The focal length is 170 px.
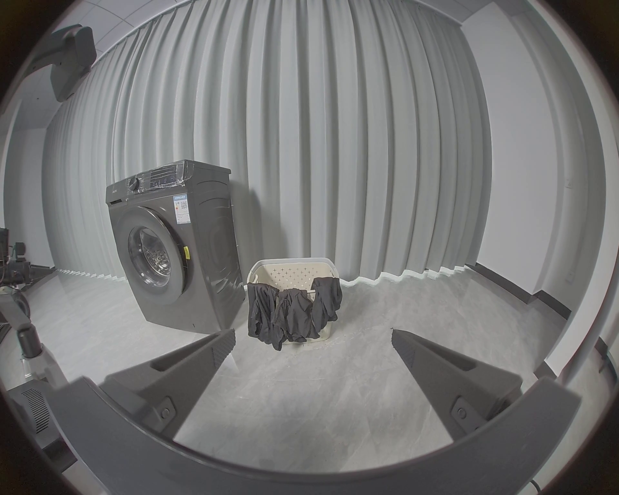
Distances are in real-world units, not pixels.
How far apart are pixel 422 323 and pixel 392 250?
61.9 centimetres

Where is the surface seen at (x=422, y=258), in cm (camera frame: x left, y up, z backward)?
(-95.2, -9.7, -125.8)

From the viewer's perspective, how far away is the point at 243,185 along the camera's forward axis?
1.040 meters

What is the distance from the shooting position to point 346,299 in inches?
42.73

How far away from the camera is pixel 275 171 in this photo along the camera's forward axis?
1.040m

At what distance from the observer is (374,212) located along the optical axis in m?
1.131

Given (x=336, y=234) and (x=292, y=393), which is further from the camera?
(x=336, y=234)

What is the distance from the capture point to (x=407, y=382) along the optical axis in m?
0.499

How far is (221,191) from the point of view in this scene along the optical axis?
30.72 inches

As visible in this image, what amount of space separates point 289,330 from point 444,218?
1.432 m

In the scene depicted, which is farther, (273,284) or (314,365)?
(273,284)

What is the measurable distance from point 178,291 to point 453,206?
1.914 metres

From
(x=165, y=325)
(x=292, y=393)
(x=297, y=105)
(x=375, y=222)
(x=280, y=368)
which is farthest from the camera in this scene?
(x=375, y=222)

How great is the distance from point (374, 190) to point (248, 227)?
920 millimetres

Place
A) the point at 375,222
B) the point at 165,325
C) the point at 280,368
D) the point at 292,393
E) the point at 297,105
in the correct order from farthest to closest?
1. the point at 375,222
2. the point at 297,105
3. the point at 165,325
4. the point at 280,368
5. the point at 292,393

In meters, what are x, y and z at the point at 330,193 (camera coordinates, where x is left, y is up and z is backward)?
(-0.135, 0.349, -1.057)

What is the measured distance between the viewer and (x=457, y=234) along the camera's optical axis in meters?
1.206

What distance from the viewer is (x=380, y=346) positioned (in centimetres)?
69.7

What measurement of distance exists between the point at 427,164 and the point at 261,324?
58.51 inches

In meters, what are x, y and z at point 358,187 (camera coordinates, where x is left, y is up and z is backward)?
(-0.317, 0.397, -1.047)

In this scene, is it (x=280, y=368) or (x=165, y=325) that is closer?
(x=280, y=368)

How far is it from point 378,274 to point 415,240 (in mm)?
435

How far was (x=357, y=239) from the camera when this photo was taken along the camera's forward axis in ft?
3.846
